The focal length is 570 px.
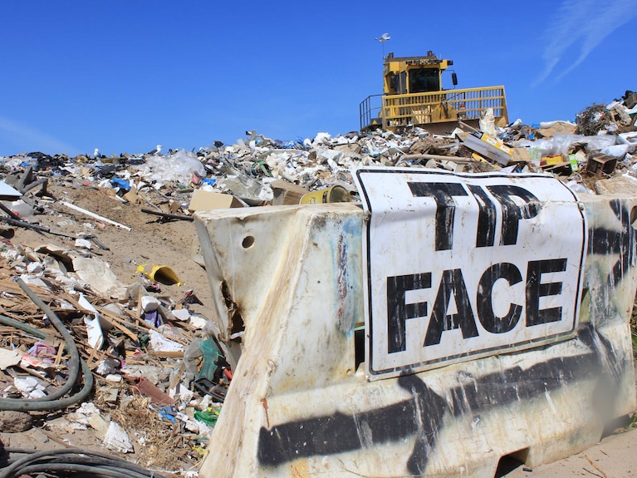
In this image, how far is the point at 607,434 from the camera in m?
3.13

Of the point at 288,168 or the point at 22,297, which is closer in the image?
the point at 22,297

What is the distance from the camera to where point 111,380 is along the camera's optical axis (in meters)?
3.56

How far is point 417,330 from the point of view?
8.50 feet

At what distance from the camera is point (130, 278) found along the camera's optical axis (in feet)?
19.8

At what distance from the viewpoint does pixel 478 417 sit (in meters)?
2.65

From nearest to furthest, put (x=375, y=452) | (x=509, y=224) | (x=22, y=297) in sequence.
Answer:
1. (x=375, y=452)
2. (x=509, y=224)
3. (x=22, y=297)

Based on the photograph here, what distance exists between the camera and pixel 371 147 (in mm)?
13996

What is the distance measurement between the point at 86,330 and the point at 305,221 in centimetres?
237

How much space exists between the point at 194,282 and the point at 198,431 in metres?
3.47

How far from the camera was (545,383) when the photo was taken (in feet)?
9.54

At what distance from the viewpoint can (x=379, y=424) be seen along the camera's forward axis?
2398 millimetres

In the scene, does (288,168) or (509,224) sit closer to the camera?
(509,224)

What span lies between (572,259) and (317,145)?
12890 millimetres

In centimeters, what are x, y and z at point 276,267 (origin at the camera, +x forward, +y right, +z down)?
(250, -18, 12)

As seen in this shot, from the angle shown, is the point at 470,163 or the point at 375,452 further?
the point at 470,163

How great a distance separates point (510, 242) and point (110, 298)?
137 inches

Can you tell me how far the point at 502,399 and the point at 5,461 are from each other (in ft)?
7.36

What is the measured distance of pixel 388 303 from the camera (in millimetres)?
2515

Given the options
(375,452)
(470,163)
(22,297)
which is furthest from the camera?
(470,163)

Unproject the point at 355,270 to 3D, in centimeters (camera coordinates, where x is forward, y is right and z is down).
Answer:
(247, 16, 14)

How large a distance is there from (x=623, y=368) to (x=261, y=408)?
86.6 inches

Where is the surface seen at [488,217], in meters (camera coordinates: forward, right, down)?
(2.75, 0.82, -0.10)
